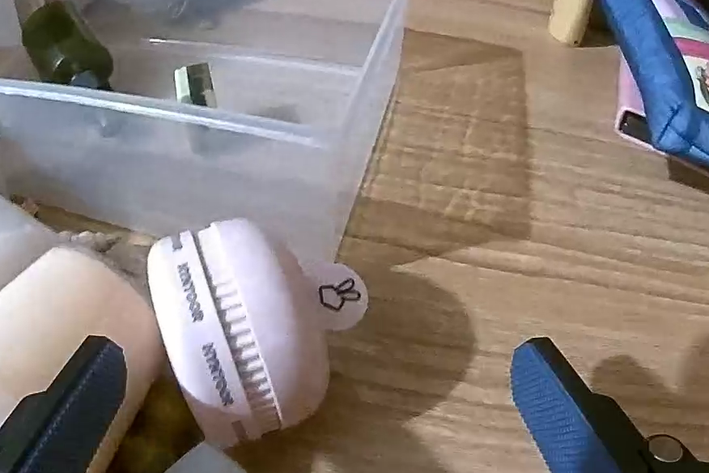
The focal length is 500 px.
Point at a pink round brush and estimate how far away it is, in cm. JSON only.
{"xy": [239, 331], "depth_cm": 11.1}
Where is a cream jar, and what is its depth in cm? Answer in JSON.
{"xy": [41, 319], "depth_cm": 11.1}
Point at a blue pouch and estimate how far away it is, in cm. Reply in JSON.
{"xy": [705, 84], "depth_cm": 17.7}
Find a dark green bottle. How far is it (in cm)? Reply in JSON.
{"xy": [67, 45], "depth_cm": 22.0}
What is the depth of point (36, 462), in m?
0.064
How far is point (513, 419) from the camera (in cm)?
14.6
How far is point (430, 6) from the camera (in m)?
0.348
